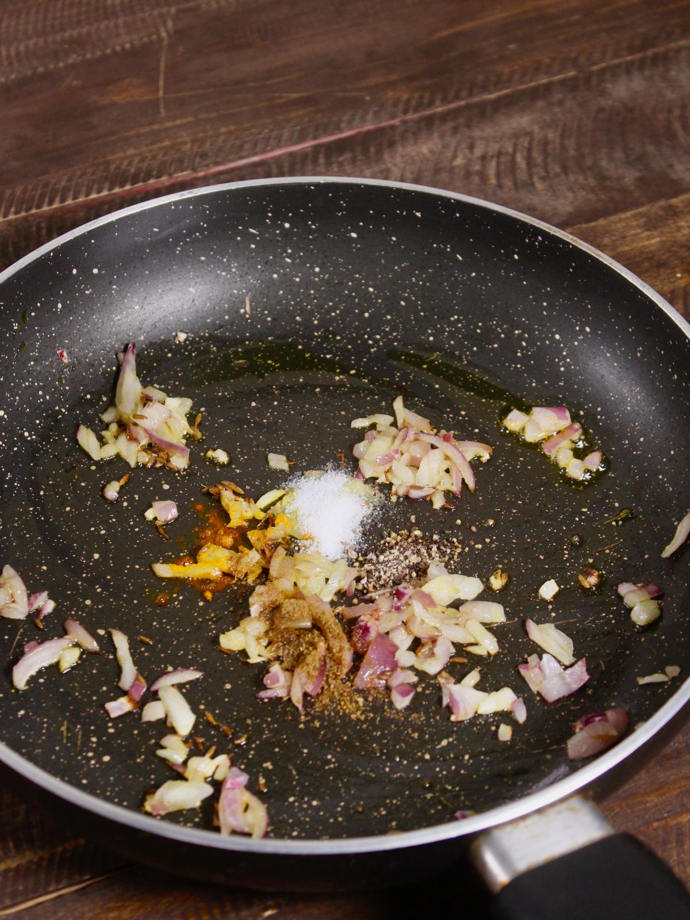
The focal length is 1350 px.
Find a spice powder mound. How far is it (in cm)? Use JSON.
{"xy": [403, 559], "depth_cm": 43.3}
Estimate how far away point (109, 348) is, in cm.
48.5
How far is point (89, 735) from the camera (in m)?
0.394
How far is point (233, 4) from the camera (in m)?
0.632
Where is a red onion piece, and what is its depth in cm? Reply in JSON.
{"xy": [553, 676], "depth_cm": 40.6}
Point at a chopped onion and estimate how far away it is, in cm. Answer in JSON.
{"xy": [240, 807], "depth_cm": 37.2}
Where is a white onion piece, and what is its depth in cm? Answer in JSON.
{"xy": [128, 384], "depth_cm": 47.1}
